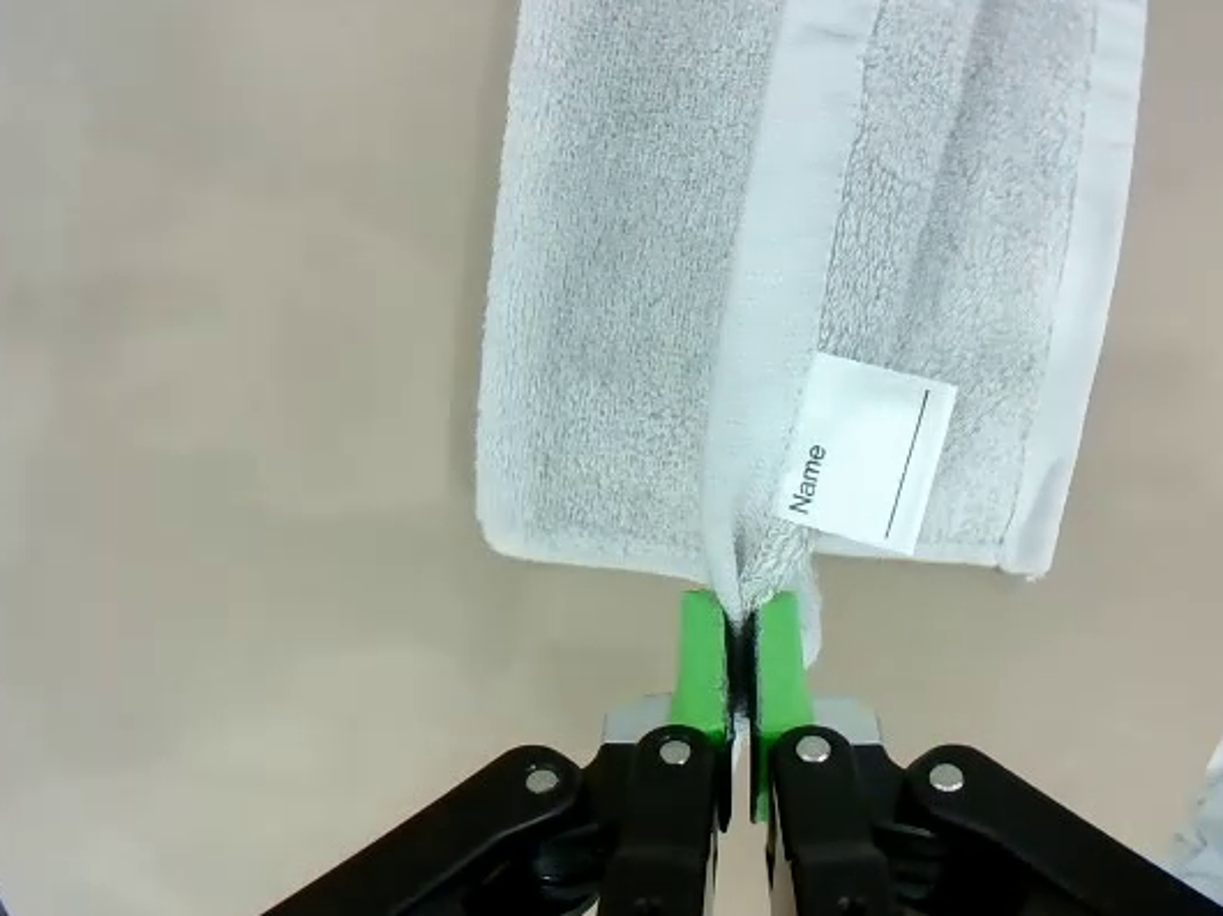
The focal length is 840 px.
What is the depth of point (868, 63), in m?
0.198
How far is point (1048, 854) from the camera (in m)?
0.083
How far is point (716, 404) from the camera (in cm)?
22.4
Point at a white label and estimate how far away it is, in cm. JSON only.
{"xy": [866, 460], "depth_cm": 23.0}
